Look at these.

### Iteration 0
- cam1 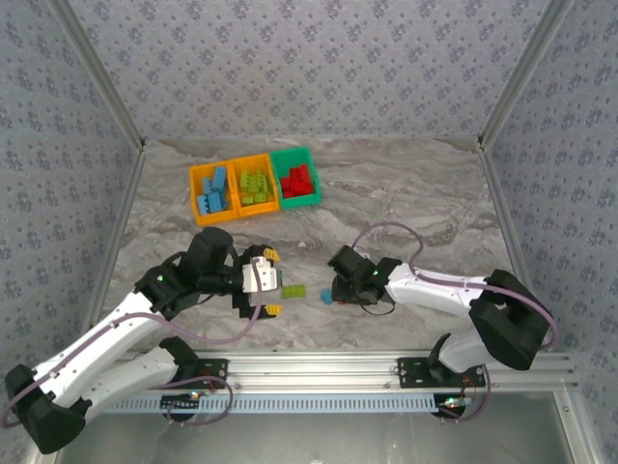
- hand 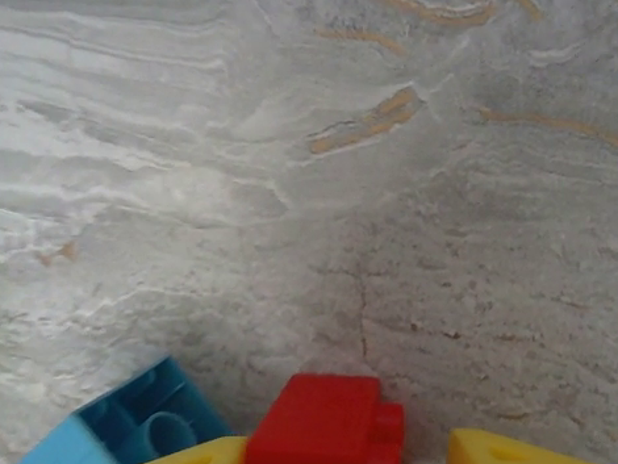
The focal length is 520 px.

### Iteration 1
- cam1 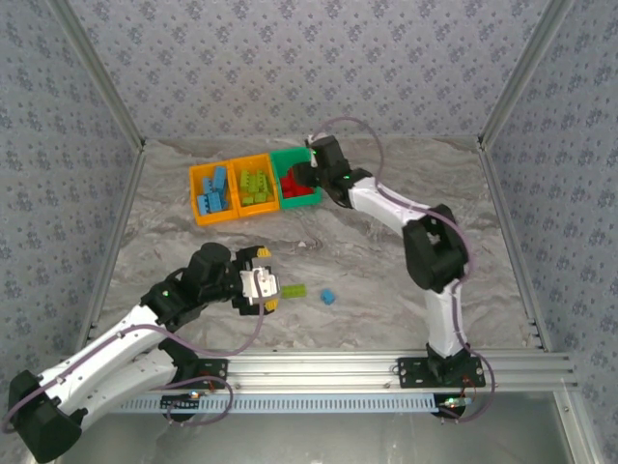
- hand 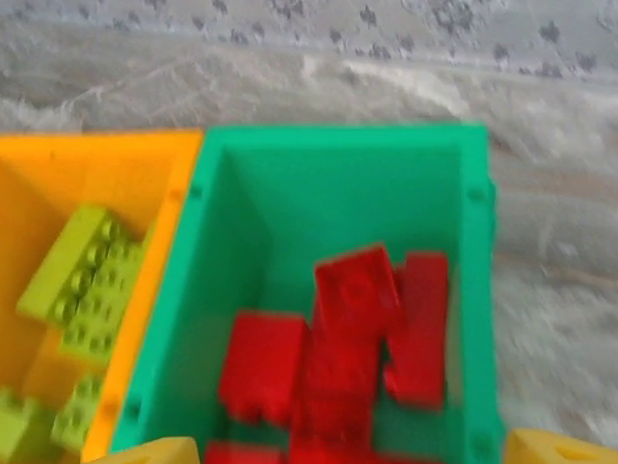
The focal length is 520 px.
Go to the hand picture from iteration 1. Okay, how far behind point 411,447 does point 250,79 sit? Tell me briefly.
6.0 in.

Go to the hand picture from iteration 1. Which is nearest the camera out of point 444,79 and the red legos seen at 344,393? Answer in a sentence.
It looks like the red legos seen at 344,393 is nearer.

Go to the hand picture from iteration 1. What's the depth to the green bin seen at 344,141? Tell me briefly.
8.3 in or so.

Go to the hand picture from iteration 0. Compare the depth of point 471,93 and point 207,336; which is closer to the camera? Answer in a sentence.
Point 471,93 is the nearer one.

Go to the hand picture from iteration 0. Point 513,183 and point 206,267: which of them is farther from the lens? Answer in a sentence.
It would be point 206,267.

